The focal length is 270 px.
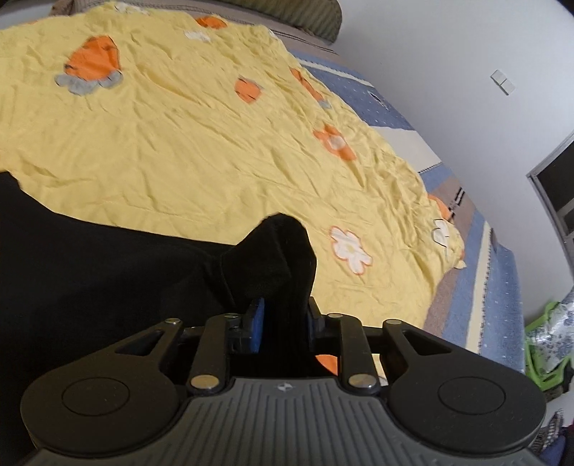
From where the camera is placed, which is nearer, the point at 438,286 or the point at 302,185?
the point at 302,185

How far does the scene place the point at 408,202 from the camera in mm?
497

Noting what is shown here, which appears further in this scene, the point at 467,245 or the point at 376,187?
the point at 467,245

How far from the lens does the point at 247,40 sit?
58.1cm

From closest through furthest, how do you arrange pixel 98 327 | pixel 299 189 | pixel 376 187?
pixel 98 327 < pixel 299 189 < pixel 376 187

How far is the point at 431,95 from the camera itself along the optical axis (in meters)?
1.33

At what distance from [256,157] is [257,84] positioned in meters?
0.21

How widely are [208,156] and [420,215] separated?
0.40 metres

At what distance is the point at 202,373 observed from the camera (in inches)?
2.47

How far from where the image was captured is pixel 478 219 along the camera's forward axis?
1028 mm

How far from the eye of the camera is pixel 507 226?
1.21 meters

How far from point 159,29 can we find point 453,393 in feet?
2.09

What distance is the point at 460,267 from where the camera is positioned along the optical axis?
0.61m

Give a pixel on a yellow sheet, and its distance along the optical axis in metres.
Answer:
(179, 143), 0.258 metres

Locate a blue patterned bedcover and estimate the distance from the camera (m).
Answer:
(480, 287), 0.643 m

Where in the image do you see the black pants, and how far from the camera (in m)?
[89,258], 0.150 m

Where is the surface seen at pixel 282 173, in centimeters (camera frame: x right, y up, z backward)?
(-0.3, 8.0, -32.2)

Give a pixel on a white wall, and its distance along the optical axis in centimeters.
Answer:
[448,72], 121.5 centimeters

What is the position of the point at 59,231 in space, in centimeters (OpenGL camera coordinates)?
(-16.4, 0.6, -14.6)

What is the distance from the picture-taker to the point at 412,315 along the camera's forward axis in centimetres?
33.1

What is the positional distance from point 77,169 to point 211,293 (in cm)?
16.6
